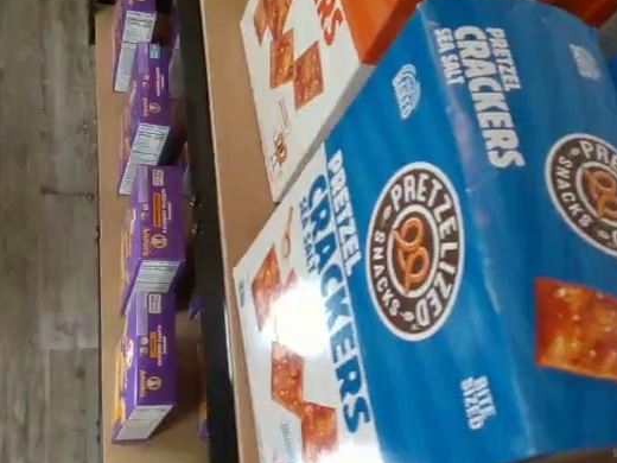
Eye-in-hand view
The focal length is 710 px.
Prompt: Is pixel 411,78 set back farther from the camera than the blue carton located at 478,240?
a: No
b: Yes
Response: b

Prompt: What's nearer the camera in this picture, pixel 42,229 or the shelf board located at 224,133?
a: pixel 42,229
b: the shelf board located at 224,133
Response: b

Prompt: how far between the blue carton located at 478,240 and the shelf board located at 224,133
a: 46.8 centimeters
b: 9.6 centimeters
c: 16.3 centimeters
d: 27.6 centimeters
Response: d

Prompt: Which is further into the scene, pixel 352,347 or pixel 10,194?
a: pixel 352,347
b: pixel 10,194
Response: b

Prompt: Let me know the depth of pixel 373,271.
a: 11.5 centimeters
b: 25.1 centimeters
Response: b

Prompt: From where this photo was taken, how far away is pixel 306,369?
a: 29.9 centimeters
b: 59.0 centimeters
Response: a

